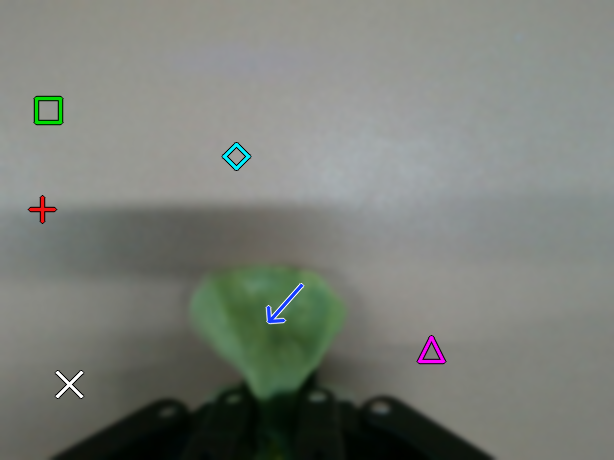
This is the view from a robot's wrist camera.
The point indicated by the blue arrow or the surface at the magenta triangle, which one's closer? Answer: point indicated by the blue arrow
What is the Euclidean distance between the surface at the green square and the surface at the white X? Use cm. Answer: 11.1
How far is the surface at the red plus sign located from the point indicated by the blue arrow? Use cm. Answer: 10.1
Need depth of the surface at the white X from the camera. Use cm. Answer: 15.1
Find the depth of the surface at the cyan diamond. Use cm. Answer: 14.9
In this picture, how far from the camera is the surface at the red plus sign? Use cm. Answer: 14.6
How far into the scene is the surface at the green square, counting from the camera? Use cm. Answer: 14.4
